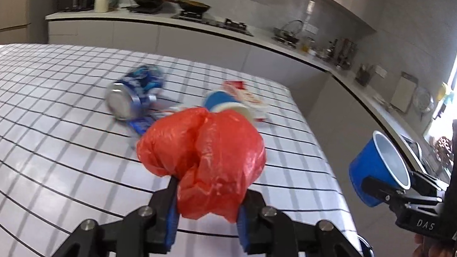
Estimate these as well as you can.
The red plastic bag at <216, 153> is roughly 5.0 centimeters across.
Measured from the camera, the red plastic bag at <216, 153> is 8.8 centimeters away.
